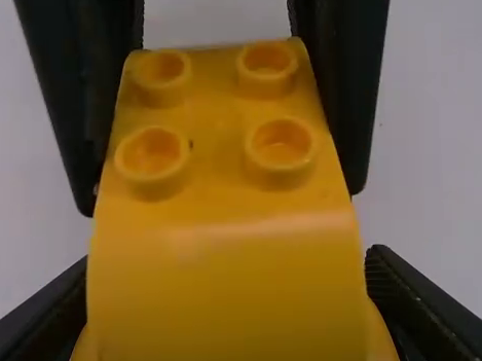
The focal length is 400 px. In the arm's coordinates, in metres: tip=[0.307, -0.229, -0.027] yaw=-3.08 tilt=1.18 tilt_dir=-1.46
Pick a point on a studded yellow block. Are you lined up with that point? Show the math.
Studded yellow block: at (225, 259)
Where the gripper would land if it went straight down: (238, 270)
Offset right in the image ≈ 0.003 m
Offset up in the image ≈ -0.017 m (measured parallel to the ground, though from here the point appears above the landing spot)
Image right, in the arm's axes = (cos(yaw), sin(yaw)) = (cos(-3.08), sin(-3.08)) = (-0.998, -0.062)
Image up, in the arm's axes = (-sin(yaw), cos(yaw)) = (0.062, -0.998)
Move = offset right · image right + offset up · image up = 0.003 · (-0.998, -0.062) + (-0.017) · (0.062, -0.998) = (-0.004, 0.017) m
Goal = tip + move = (0.307, -0.229) + (-0.004, 0.017) = (0.303, -0.212) m
Distance to move = √((-0.004)² + 0.017²) = 0.017 m
Lined up (within 0.02 m)? 0.017 < 0.02, so yes
